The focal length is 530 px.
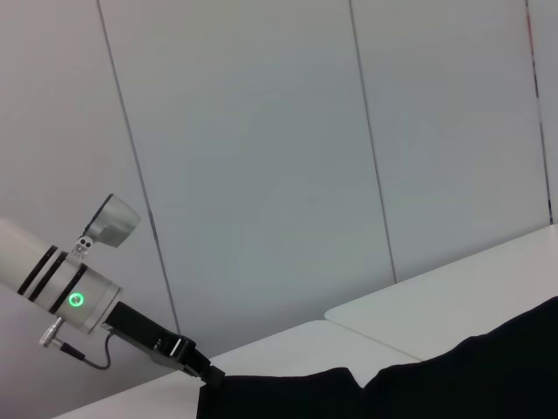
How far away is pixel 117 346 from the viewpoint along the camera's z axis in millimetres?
777

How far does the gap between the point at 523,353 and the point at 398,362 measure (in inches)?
5.44

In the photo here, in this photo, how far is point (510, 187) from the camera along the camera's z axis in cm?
103.7

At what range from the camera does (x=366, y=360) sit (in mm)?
655

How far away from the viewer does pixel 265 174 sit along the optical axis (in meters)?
0.842

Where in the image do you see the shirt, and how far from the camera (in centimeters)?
[418, 394], 54.1 centimeters

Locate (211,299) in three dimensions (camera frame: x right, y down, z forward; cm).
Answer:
(-11.4, 13.9, 82.6)

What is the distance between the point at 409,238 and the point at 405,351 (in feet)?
1.092

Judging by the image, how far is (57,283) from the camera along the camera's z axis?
19.52 inches

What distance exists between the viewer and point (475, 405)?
1.664 feet

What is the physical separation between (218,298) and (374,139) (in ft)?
1.234

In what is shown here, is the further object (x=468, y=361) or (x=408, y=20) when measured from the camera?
(x=408, y=20)

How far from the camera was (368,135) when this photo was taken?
906 mm

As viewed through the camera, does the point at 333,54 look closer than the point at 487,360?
No

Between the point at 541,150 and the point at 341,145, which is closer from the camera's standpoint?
the point at 341,145

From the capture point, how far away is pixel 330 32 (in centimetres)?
86.2

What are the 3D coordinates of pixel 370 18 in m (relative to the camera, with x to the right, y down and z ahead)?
(0.143, -0.320, 0.886)

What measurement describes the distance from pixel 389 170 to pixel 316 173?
14.2 centimetres
